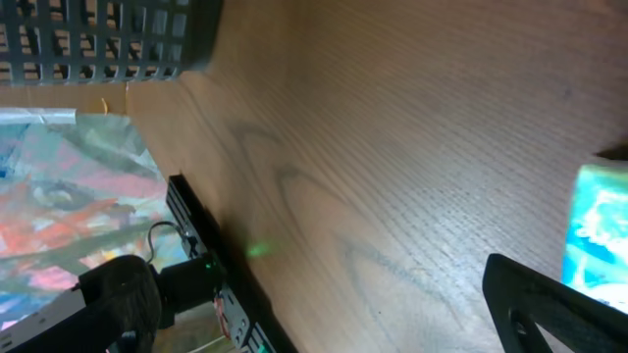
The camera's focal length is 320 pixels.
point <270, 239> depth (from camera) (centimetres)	37.5
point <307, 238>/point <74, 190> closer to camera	point <307, 238>
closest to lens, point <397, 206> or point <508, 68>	point <508, 68>
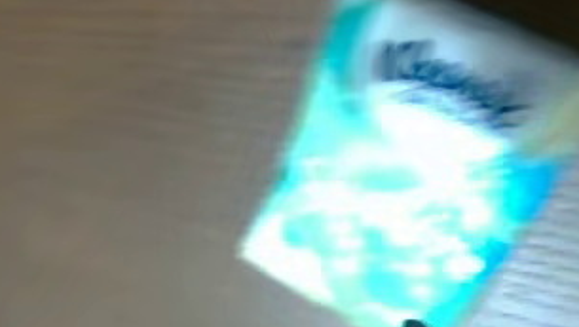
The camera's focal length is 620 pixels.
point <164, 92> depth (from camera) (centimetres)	18.4
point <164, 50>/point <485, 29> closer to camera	point <485, 29>
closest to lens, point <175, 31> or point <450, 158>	point <450, 158>
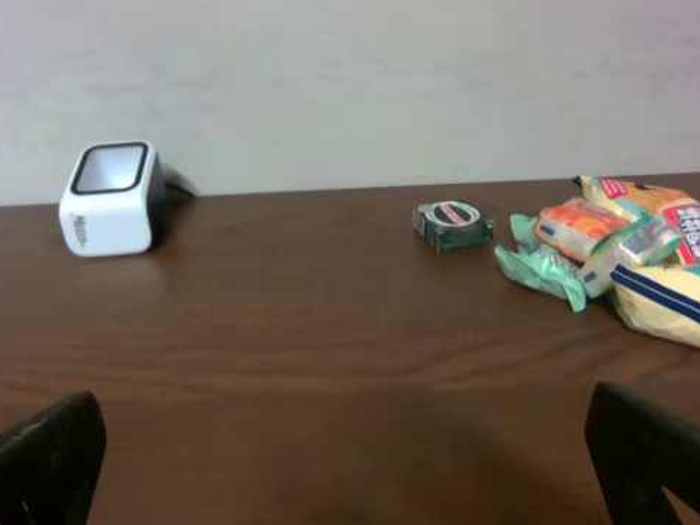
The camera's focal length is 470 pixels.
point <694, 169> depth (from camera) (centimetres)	63.8
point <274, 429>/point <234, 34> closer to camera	point <274, 429>
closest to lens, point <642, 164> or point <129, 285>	point <129, 285>
